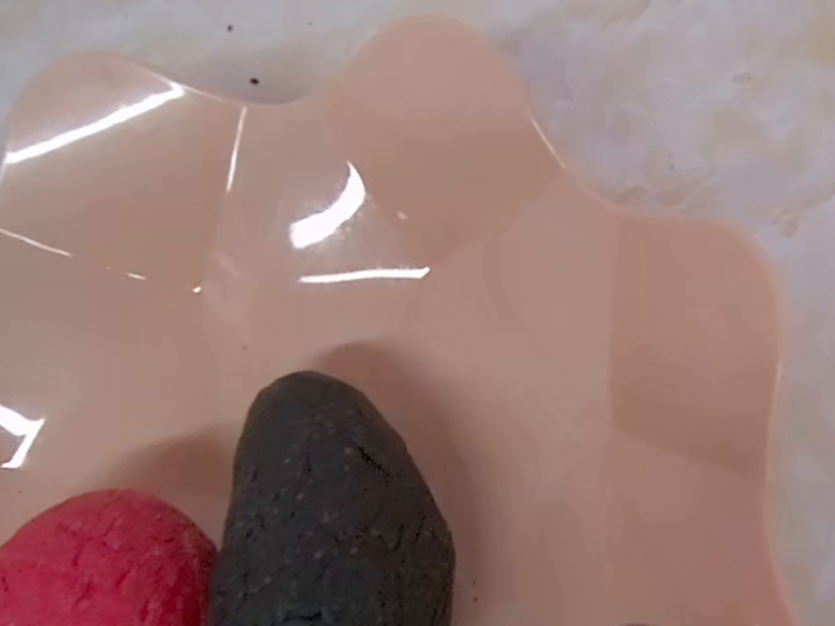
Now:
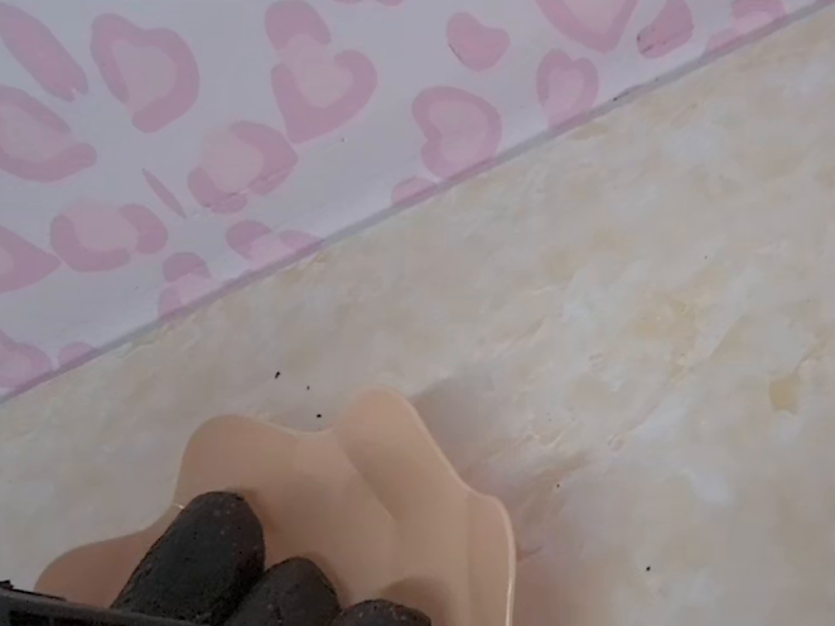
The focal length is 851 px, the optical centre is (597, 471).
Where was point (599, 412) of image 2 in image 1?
[754, 170]
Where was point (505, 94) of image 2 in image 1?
out of view
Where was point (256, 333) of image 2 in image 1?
out of view
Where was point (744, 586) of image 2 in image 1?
out of view
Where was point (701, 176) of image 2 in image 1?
out of view
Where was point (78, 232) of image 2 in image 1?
out of view
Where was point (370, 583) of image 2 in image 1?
[393, 389]
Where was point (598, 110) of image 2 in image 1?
out of view
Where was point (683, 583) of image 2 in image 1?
out of view
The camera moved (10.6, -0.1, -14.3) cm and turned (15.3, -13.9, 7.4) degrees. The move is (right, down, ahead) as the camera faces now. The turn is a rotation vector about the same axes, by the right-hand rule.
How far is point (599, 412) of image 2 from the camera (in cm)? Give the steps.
In image 1: (754, 170)
Lens distortion: small, but non-square pixels can throw off triangulation
Depth by eye ~ 40.6 cm
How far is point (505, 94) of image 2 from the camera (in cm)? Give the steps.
In image 1: out of view, so can't triangulate
Depth by eye ~ 54.9 cm
